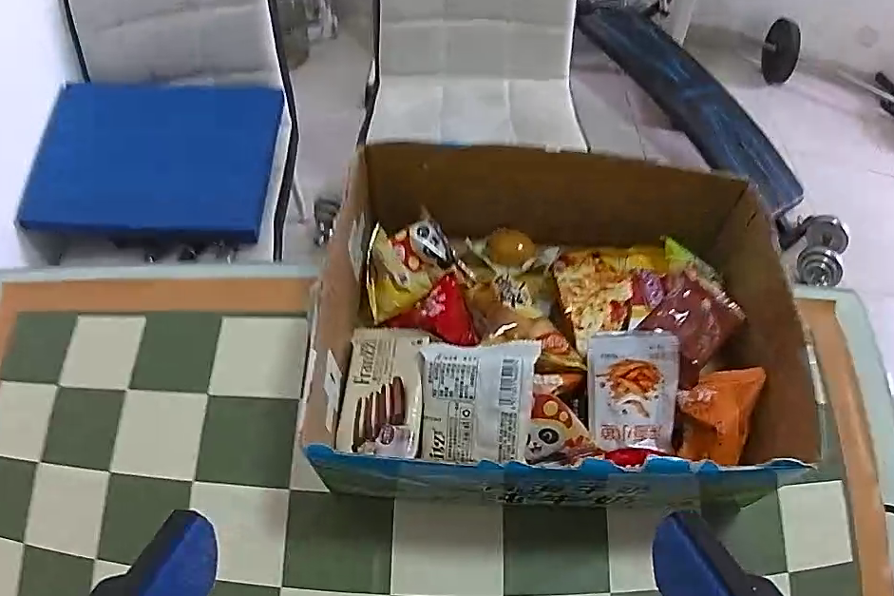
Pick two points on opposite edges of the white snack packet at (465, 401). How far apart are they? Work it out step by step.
Real size ≈ 7.2 cm
Endpoints: (422, 400), (531, 403)
Size in pixels = √((531 - 422)² + (403 - 400)²) = 109 px
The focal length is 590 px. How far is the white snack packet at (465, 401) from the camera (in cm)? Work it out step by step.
Depth = focal length × real size / size in pixels = 590 × 7.2 / 109 = 39.0 cm
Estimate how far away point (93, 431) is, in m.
0.434
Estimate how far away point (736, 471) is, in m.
0.309
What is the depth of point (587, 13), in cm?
159.2
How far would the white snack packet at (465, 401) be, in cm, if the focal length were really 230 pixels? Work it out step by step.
Depth = focal length × real size / size in pixels = 230 × 7.2 / 109 = 15.2 cm
